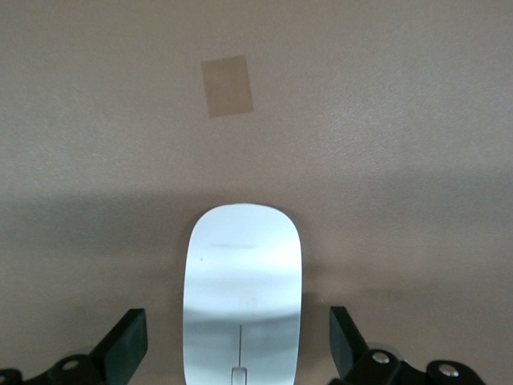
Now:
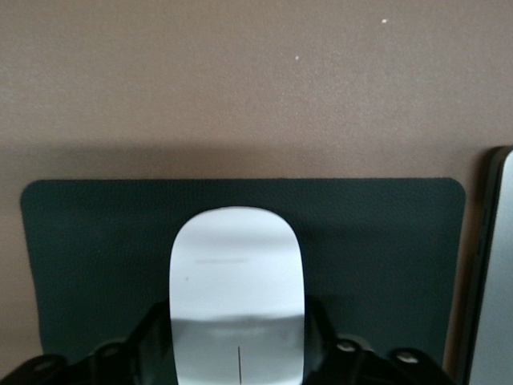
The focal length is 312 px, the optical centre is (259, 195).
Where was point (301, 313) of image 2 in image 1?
moved
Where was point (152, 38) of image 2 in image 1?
out of view
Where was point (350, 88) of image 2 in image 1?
out of view
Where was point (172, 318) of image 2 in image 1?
moved
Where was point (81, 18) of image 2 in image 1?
out of view
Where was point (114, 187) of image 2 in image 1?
out of view
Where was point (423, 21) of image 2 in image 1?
out of view
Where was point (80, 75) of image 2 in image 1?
out of view
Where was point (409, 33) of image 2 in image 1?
out of view
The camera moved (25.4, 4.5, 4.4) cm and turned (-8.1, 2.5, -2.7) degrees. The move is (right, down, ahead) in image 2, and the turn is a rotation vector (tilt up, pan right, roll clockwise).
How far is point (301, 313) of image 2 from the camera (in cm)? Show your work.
Match in image 1: it moved, so can't triangulate
Depth ≈ 13.8 cm
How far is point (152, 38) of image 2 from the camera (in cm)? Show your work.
Match in image 1: out of view, so can't triangulate
Depth ≈ 13.0 cm
